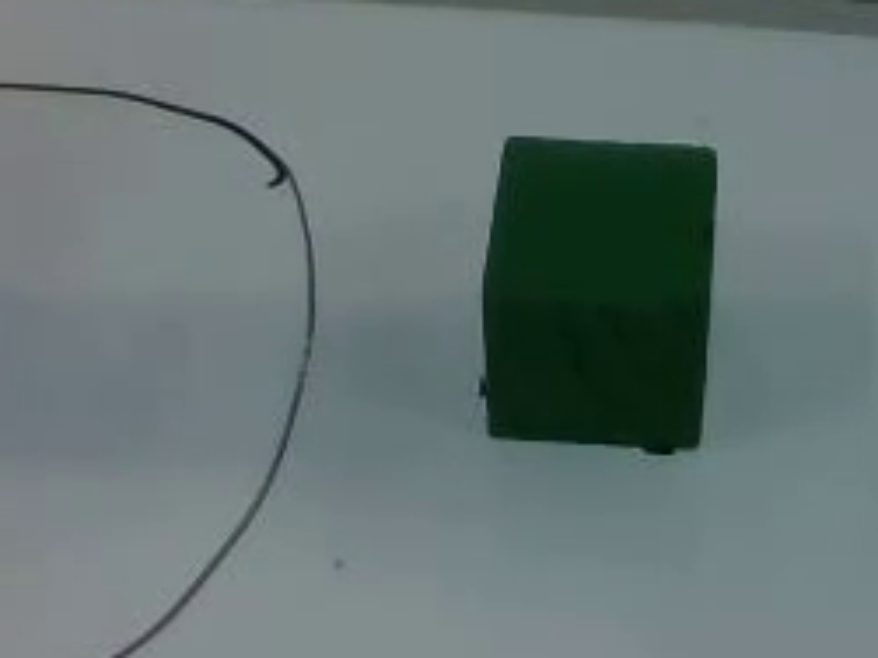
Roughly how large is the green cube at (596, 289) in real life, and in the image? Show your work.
Actual span ≈ 6.7 cm
Endpoints: (587, 442), (606, 145)
Span in the image = √((606 - 587)² + (442 - 145)²) = 298 px
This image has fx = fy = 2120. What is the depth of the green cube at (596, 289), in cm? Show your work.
Distance = focal length × actual span / span in the image = 2120 × 6.7 / 298 = 47.7 cm
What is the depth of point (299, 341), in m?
0.51
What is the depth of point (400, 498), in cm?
47.6
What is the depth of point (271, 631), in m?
0.45
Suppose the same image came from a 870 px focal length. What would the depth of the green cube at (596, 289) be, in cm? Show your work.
Distance = focal length × actual span / span in the image = 870 × 6.7 / 298 = 19.6 cm
